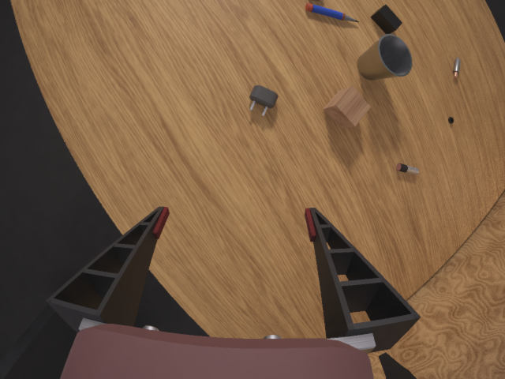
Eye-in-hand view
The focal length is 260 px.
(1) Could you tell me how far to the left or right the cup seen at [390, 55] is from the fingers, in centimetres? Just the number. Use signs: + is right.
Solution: 23.2
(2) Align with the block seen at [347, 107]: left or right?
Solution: right
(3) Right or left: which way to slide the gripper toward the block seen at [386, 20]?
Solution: right
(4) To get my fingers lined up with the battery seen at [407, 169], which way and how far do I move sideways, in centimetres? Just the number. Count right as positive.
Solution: 28.6
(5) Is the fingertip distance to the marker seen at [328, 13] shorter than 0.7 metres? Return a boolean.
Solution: true
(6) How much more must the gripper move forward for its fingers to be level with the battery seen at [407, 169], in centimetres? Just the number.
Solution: 25.3
